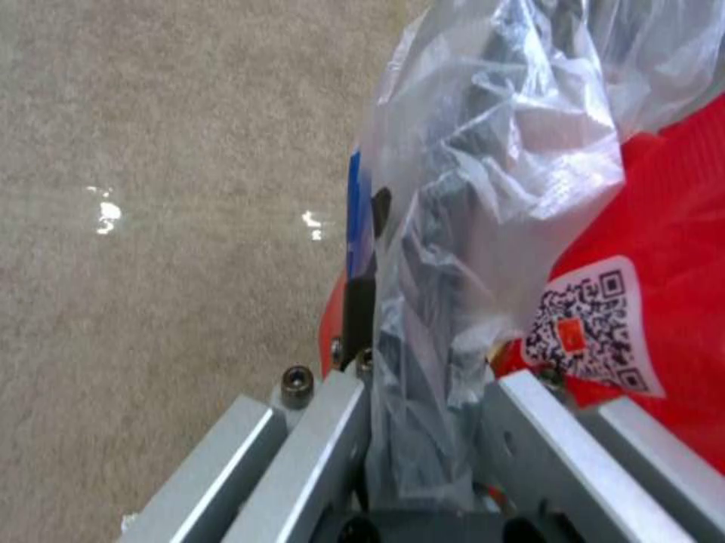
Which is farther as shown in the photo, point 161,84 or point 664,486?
point 161,84

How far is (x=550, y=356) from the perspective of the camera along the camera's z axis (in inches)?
4.18

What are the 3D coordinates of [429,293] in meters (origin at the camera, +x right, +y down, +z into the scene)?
(0.016, 0.004, 0.088)

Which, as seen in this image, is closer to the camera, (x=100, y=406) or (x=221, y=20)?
(x=100, y=406)

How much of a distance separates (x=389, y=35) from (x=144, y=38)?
15.05 inches

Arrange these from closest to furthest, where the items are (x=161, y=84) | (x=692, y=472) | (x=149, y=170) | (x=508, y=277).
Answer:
(x=692, y=472), (x=508, y=277), (x=149, y=170), (x=161, y=84)

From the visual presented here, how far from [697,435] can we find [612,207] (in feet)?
0.140

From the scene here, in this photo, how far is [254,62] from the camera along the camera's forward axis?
0.524 m

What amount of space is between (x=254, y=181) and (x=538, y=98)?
1.356ft

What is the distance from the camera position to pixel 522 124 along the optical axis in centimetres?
8.6

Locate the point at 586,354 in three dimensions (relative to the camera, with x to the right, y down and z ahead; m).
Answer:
(0.060, 0.017, 0.098)

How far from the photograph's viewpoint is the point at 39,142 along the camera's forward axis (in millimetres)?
387

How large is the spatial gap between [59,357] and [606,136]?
41.7 centimetres

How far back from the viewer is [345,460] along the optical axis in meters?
0.081

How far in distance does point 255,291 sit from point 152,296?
0.332ft

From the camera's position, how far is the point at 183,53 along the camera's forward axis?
49.0cm

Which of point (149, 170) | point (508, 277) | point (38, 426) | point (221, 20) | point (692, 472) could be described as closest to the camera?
point (692, 472)

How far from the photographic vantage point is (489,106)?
0.086 metres

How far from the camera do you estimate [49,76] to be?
16.37 inches

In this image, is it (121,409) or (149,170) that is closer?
(121,409)

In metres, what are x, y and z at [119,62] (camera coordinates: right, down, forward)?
(-0.301, -0.194, 0.452)

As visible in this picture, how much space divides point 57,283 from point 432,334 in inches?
15.81

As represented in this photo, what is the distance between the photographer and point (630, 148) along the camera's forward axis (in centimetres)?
9.1
